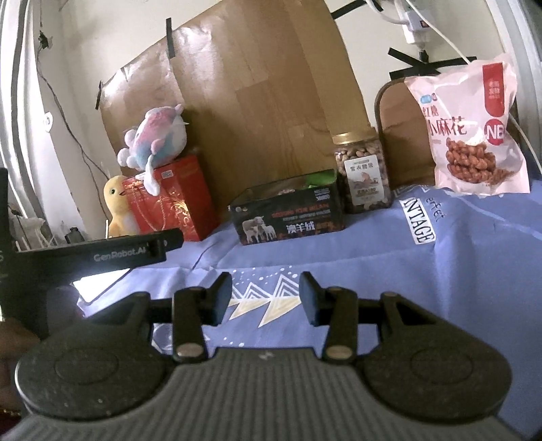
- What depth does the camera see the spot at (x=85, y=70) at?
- 60.2 centimetres
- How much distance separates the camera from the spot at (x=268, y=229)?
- 45.2 centimetres
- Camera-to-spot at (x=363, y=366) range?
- 4.9 centimetres
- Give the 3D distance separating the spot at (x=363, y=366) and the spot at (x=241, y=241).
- 43.8 centimetres
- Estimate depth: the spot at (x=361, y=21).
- 37.3 centimetres
